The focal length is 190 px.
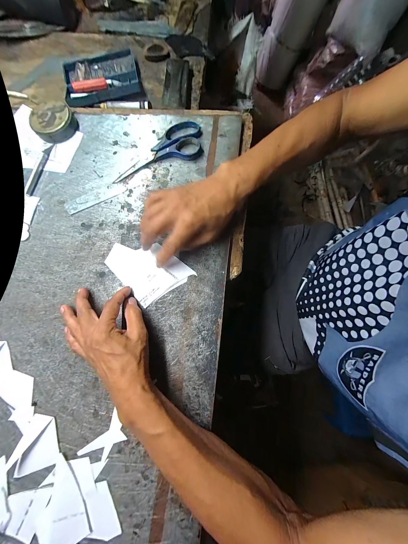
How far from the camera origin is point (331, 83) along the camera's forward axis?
1.05 m

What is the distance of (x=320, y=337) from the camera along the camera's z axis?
313 mm

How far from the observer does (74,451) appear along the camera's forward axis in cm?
24.6

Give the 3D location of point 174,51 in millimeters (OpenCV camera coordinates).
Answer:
(-70, -521, 439)

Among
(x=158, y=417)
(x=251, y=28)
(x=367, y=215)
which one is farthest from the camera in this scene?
(x=367, y=215)

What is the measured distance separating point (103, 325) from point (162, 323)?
0.265 ft

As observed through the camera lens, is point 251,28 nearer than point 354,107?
No

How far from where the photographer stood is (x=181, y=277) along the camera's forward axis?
29.2cm

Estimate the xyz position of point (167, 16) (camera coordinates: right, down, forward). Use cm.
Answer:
(-9.9, -69.2, 50.2)

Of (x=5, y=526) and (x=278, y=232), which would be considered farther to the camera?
(x=278, y=232)

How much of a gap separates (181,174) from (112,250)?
0.18 metres

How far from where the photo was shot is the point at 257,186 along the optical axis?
0.850 ft

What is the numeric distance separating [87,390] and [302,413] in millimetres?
1199

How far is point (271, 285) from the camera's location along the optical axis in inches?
19.65

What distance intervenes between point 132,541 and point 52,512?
0.342 feet

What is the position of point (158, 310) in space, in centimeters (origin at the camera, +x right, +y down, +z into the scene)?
(-7.0, 5.9, 28.5)

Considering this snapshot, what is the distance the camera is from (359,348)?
0.775 feet

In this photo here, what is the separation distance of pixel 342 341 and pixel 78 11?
3.107 ft

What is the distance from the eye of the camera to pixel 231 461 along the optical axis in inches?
8.46

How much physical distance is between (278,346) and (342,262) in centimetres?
28.6

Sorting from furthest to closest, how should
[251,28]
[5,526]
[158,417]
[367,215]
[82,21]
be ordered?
[367,215]
[251,28]
[82,21]
[5,526]
[158,417]

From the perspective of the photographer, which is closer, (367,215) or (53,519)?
(53,519)

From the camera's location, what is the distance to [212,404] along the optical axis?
0.830ft
